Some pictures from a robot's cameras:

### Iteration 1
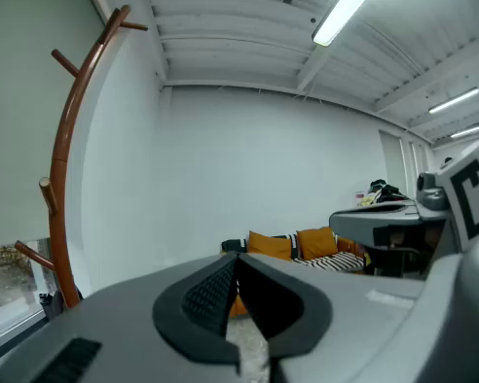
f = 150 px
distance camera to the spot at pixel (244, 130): 1.86 m
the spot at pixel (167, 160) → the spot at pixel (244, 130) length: 1.07 m
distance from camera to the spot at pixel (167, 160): 1.68 m

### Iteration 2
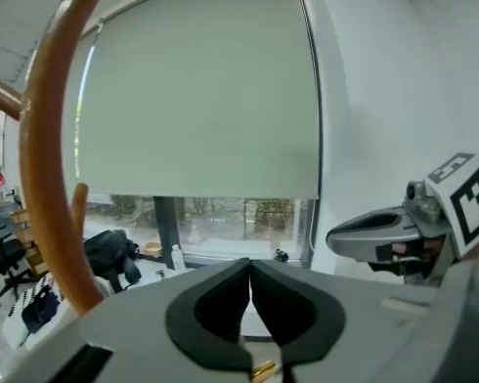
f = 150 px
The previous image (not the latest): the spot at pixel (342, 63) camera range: 1.36 m
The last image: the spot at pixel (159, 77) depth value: 0.71 m
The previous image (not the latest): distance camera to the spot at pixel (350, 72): 1.48 m
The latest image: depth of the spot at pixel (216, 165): 0.76 m
